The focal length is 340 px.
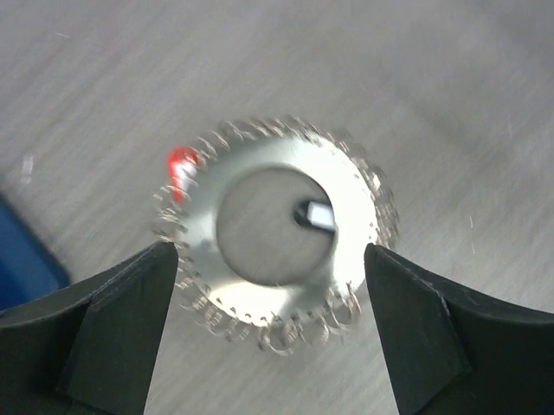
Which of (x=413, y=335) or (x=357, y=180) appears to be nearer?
(x=413, y=335)

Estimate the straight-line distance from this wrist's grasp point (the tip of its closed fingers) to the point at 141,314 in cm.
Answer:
5.9

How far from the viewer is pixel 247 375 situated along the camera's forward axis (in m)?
0.231

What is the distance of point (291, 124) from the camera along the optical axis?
247mm

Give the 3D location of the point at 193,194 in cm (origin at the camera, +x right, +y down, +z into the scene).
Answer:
(-6.1, -1.1, 24.6)

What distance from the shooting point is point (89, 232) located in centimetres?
24.8

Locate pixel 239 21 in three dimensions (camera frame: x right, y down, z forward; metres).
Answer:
(-0.029, -0.144, 0.258)

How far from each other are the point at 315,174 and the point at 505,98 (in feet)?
0.478

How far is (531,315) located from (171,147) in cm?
23.4

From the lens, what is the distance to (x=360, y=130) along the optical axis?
0.244 meters

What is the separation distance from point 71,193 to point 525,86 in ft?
1.114

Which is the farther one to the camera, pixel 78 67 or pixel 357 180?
pixel 78 67

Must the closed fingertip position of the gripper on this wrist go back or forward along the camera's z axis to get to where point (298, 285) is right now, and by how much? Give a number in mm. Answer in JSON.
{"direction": "forward", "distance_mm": 86}

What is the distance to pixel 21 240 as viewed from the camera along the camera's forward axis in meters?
0.248

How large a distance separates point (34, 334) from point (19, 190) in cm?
24.8

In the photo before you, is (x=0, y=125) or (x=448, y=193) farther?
(x=0, y=125)

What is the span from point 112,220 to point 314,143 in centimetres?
15.8

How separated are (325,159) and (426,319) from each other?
0.164 m

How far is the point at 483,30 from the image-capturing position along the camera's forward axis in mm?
246

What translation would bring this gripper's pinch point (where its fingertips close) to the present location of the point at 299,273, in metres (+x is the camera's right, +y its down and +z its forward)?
(0.019, 0.026, 0.087)

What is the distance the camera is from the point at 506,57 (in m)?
0.243

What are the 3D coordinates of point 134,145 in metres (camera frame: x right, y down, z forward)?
(-0.107, -0.048, 0.253)

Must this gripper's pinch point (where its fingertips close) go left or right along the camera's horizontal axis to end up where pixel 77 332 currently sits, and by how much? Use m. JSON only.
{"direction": "left", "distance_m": 0.041}

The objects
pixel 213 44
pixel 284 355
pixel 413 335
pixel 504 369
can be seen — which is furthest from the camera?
pixel 213 44

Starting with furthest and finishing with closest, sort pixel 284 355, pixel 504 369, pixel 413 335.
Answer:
pixel 284 355 > pixel 413 335 > pixel 504 369

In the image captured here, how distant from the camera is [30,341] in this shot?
61 millimetres

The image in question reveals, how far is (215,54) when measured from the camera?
0.840 feet
